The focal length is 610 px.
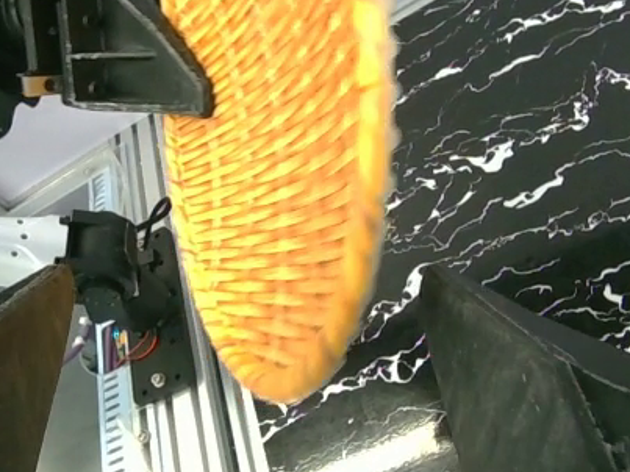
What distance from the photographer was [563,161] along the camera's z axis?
0.549 meters

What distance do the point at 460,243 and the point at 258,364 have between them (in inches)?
15.48

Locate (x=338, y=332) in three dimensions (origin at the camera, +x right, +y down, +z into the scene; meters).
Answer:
(0.005, 0.020, 0.132)

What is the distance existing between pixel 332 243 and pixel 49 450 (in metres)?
0.600

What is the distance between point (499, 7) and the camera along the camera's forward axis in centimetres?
66.2

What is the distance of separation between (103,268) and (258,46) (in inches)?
15.68

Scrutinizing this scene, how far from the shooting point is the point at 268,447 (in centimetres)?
53.4

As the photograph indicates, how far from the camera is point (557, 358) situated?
3.56 inches

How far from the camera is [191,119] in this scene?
24.2 cm

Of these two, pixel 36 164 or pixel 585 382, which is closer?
pixel 585 382

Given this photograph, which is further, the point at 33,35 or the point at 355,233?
the point at 33,35

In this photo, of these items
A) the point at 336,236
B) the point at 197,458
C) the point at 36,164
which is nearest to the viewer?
the point at 336,236

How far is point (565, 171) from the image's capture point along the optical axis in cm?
54.4

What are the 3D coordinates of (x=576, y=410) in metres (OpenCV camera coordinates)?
(0.033, 0.022, 0.083)

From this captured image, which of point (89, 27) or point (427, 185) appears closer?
point (89, 27)

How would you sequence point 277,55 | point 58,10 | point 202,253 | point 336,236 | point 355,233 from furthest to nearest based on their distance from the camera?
point 58,10, point 202,253, point 277,55, point 336,236, point 355,233

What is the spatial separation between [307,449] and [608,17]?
1.597ft

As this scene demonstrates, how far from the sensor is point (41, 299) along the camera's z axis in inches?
4.83

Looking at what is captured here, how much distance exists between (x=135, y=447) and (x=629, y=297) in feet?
1.471

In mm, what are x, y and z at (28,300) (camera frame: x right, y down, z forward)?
(-57, 13, 117)

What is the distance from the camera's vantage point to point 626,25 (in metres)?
0.587

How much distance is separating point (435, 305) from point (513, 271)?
1.321 feet

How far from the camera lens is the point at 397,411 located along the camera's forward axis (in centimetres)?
50.5
